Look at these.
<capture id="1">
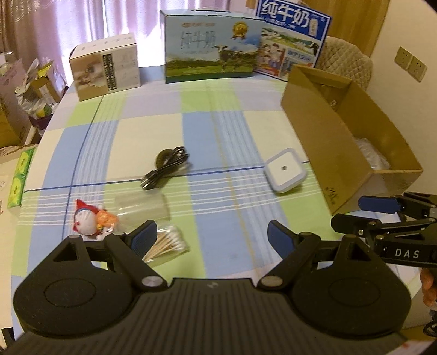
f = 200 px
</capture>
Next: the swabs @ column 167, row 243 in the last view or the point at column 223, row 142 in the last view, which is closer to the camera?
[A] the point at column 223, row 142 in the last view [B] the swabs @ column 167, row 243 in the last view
[B]
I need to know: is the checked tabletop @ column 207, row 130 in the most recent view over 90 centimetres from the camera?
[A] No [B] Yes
[A]
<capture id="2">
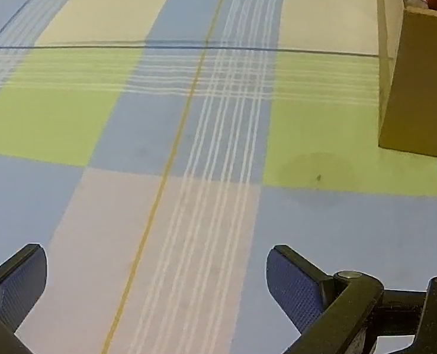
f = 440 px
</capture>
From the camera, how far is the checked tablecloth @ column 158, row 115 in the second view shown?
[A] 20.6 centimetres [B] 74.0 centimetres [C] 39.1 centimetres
[C]
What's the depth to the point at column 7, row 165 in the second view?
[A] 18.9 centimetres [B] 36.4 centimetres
[B]
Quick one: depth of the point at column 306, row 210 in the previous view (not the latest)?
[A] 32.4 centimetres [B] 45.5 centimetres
[A]
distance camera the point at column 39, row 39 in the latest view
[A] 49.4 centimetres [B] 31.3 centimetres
[A]
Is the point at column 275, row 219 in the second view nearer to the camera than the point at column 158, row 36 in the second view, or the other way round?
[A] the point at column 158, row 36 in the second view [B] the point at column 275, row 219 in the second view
[B]
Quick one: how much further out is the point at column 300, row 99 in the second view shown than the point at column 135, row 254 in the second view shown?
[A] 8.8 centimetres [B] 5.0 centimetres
[A]
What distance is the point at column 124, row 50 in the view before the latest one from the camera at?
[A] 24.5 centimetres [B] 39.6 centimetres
[B]
